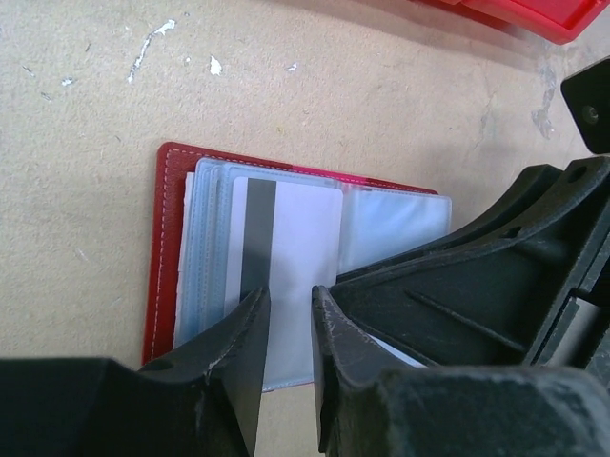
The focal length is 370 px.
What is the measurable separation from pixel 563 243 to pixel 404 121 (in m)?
0.107

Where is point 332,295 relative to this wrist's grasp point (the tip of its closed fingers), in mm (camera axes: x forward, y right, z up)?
(14, 18, -3)

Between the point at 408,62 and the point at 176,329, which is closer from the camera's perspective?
the point at 176,329

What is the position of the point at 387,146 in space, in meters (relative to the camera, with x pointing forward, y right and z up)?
(0.204, 0.043, 0.047)

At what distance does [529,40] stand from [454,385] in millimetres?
330

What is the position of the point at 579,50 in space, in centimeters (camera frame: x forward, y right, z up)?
(32.3, 23.7, 16.0)

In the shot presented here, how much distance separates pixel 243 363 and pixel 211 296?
0.203 ft

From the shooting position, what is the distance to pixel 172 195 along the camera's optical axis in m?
0.140

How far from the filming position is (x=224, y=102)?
0.501 ft

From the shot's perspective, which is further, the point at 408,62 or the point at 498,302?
the point at 408,62

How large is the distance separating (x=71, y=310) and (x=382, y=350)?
0.108m

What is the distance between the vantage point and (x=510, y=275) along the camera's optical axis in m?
0.146

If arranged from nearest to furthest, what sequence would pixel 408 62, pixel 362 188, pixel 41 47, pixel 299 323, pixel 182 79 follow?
pixel 41 47
pixel 182 79
pixel 299 323
pixel 362 188
pixel 408 62

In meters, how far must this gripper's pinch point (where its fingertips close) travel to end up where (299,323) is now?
0.022

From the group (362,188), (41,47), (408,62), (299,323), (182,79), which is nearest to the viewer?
(41,47)

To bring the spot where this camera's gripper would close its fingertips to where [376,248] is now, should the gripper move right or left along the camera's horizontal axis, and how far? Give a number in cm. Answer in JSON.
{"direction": "right", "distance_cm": 4.3}

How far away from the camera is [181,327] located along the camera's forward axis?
0.460ft

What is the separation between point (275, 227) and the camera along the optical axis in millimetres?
153

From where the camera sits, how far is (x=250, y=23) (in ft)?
0.514

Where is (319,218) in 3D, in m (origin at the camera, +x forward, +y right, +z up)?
(0.165, 0.004, 0.006)

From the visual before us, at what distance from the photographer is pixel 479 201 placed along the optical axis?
0.832ft

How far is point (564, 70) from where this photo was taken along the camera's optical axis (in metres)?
0.311

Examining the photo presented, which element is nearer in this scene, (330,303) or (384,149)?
(330,303)

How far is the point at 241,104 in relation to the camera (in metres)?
0.157

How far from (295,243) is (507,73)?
21.7 centimetres

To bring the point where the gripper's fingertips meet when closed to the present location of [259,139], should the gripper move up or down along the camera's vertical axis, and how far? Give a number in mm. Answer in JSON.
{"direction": "up", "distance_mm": 65}

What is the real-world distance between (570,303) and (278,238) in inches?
4.41
